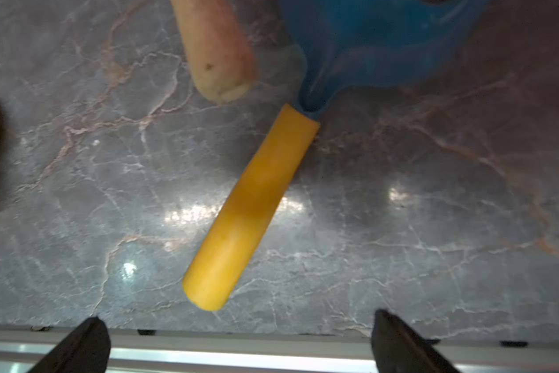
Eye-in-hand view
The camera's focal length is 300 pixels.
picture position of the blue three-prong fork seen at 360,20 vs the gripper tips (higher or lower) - Higher
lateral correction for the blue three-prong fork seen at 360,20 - Right
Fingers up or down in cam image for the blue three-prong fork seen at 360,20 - Up
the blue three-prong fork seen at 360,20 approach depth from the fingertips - 66 millimetres
